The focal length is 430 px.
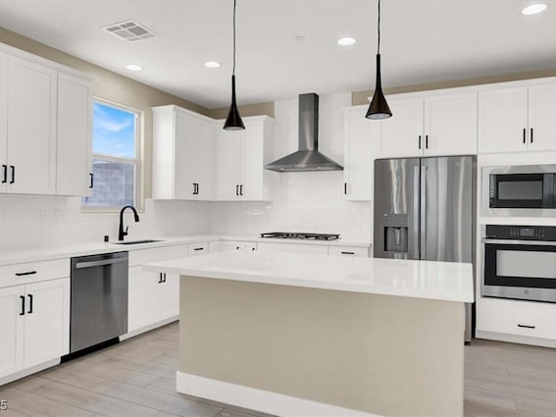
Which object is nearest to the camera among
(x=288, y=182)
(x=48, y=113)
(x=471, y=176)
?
(x=48, y=113)

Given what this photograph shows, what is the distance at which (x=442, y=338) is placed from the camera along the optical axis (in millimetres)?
2306

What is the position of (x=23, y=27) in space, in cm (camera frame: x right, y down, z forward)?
(-208, -147, 344)

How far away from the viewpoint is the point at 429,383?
7.65 feet

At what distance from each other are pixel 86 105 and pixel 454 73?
3.72 meters

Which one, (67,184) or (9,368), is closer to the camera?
(9,368)

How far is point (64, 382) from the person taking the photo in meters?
3.09

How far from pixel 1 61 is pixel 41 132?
581mm

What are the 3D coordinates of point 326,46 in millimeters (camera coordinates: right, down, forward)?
(430, -1453, 3866)

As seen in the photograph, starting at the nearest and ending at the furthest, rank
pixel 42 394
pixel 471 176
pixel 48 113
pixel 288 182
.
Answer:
1. pixel 42 394
2. pixel 48 113
3. pixel 471 176
4. pixel 288 182

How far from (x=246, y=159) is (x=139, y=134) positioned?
1.38 metres

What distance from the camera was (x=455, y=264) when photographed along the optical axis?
9.04 ft

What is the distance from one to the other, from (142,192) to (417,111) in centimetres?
319

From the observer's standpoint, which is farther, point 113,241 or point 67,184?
point 113,241

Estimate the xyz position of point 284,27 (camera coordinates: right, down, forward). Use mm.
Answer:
(54, -1459, 3470)

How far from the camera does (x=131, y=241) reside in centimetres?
455

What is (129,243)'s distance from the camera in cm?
438

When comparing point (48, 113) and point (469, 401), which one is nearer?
point (469, 401)

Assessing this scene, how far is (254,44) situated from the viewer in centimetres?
381

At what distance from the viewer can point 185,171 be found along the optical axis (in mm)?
5204

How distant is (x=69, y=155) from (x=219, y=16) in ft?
5.71

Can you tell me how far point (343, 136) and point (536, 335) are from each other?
2.94 m

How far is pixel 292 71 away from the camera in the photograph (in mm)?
4557
